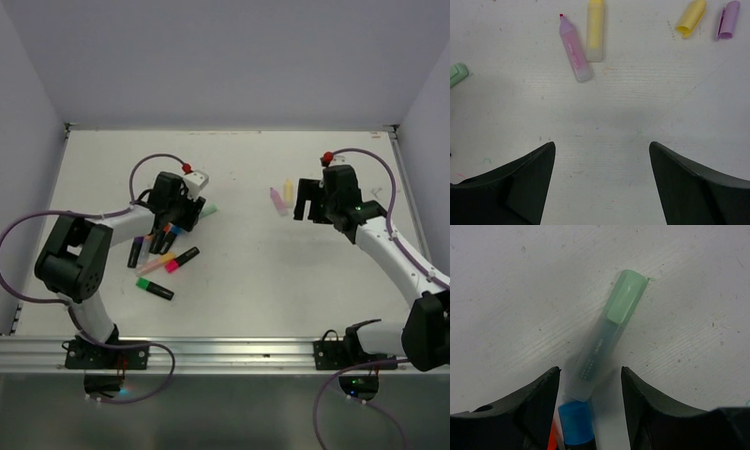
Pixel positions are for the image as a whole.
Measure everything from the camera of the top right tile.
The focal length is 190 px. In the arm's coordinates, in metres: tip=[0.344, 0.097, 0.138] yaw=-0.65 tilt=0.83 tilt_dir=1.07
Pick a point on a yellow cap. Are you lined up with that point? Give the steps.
Yellow cap: pixel (691, 18)
Going straight down, the gripper lands at: (617, 122)
Gap right in the picture ≈ 0.095 m
Gap up in the picture ≈ 0.134 m
Picture right, in the arm's axes = (cos(yaw), sin(yaw)) = (cos(-0.65), sin(-0.65)) = (0.796, -0.605)
Picture up, in the arm's axes = (-sin(yaw), cos(yaw)) = (0.605, 0.796)
Move = gap right * picture right + gap up * picture up = 0.095 * (0.796, -0.605) + 0.134 * (0.605, 0.796) = (0.157, 0.049) m
Target = tip + move = (0.344, 0.097) + (0.157, 0.049) = (0.501, 0.146) m
Distance to move = sqrt(0.157^2 + 0.049^2) = 0.164 m
Lined up (within 0.02 m)? 0.164 >= 0.02, so no
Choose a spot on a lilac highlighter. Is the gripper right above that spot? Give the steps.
Lilac highlighter: pixel (574, 54)
Going straight down, the gripper lands at: (617, 122)
Gap right in the picture ≈ -0.060 m
Gap up in the picture ≈ 0.097 m
Picture right, in the arm's axes = (cos(yaw), sin(yaw)) = (cos(-0.65), sin(-0.65)) = (0.796, -0.605)
Picture up, in the arm's axes = (-sin(yaw), cos(yaw)) = (0.605, 0.796)
Move = gap right * picture right + gap up * picture up = -0.060 * (0.796, -0.605) + 0.097 * (0.605, 0.796) = (0.011, 0.114) m
Target = tip + move = (0.344, 0.097) + (0.011, 0.114) = (0.355, 0.211) m
Distance to move = sqrt(0.011^2 + 0.114^2) = 0.115 m
Lined up (within 0.02 m)? 0.115 >= 0.02, so no
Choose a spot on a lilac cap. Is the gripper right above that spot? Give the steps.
Lilac cap: pixel (727, 20)
Going straight down, the gripper lands at: (617, 122)
Gap right in the picture ≈ 0.138 m
Gap up in the picture ≈ 0.130 m
Picture right, in the arm's axes = (cos(yaw), sin(yaw)) = (cos(-0.65), sin(-0.65)) = (0.796, -0.605)
Picture up, in the arm's axes = (-sin(yaw), cos(yaw)) = (0.605, 0.796)
Move = gap right * picture right + gap up * picture up = 0.138 * (0.796, -0.605) + 0.130 * (0.605, 0.796) = (0.188, 0.020) m
Target = tip + move = (0.344, 0.097) + (0.188, 0.020) = (0.532, 0.117) m
Distance to move = sqrt(0.188^2 + 0.020^2) = 0.189 m
Lined up (within 0.02 m)? 0.189 >= 0.02, so no
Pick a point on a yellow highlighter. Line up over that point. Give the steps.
Yellow highlighter: pixel (595, 33)
Going straight down, the gripper lands at: (617, 122)
Gap right in the picture ≈ -0.029 m
Gap up in the picture ≈ 0.126 m
Picture right, in the arm's axes = (cos(yaw), sin(yaw)) = (cos(-0.65), sin(-0.65)) = (0.796, -0.605)
Picture up, in the arm's axes = (-sin(yaw), cos(yaw)) = (0.605, 0.796)
Move = gap right * picture right + gap up * picture up = -0.029 * (0.796, -0.605) + 0.126 * (0.605, 0.796) = (0.053, 0.118) m
Target = tip + move = (0.344, 0.097) + (0.053, 0.118) = (0.397, 0.215) m
Distance to move = sqrt(0.053^2 + 0.118^2) = 0.129 m
Already lined up (within 0.02 m)? 0.129 >= 0.02, so no
